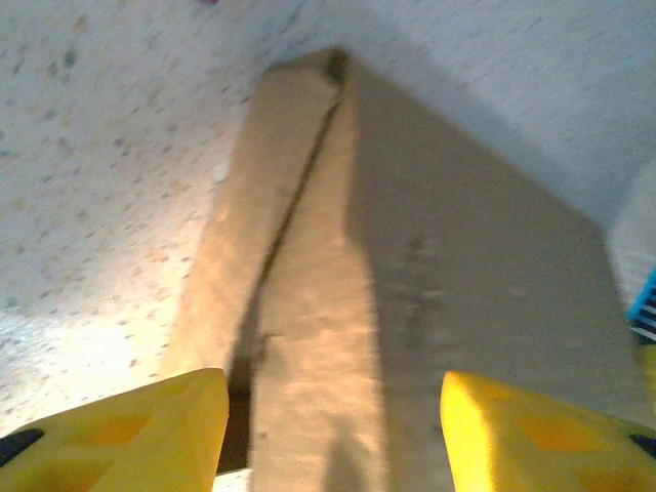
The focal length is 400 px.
Is the camera closer to the lid at x=338, y=339 than to the point at x=243, y=179?
Answer: Yep.
Give an estimate of the distance between the point at x=243, y=179 and the point at x=142, y=437. [mm]
Answer: 113
From the camera, how far is the point at x=41, y=218 (mm)?
Answer: 140
What's the range from the camera to the point at x=153, y=364 (mm)?
Answer: 185
